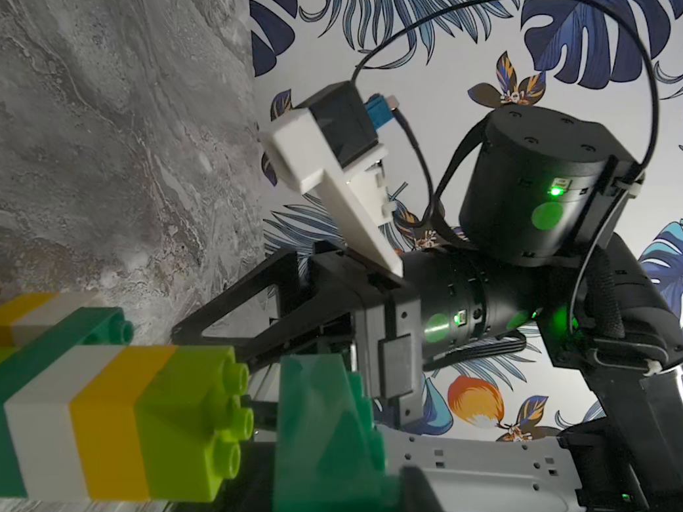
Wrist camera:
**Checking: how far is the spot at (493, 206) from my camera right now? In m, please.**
About 0.232 metres from the camera.

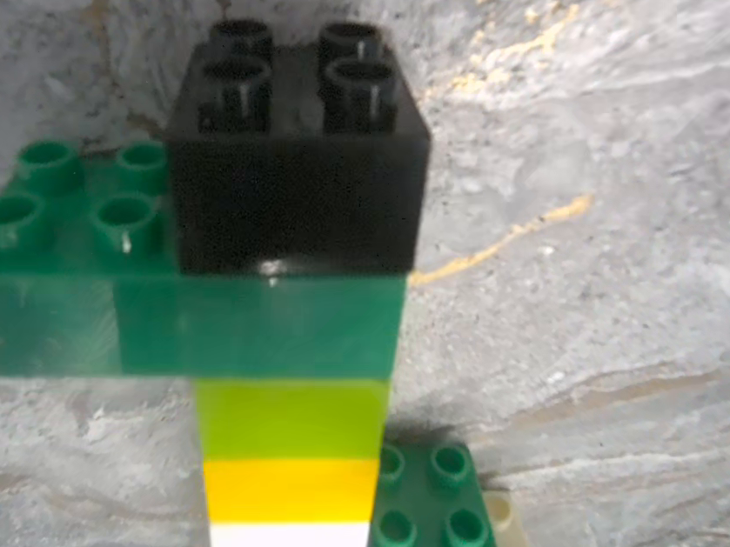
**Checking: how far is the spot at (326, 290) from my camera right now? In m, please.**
About 0.077 metres from the camera.

